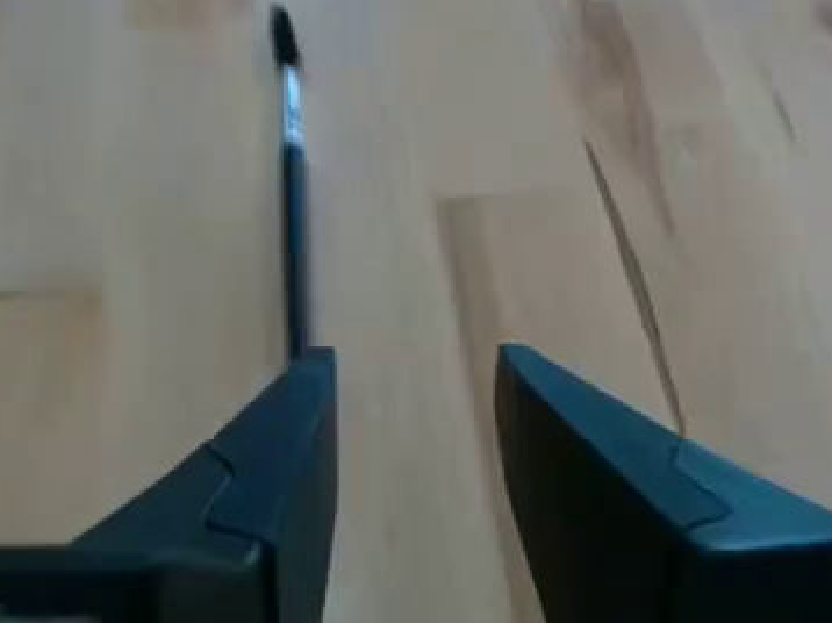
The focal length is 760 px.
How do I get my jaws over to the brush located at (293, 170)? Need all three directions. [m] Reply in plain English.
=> It's 0.028 m left, 0.005 m up and 0.105 m forward.
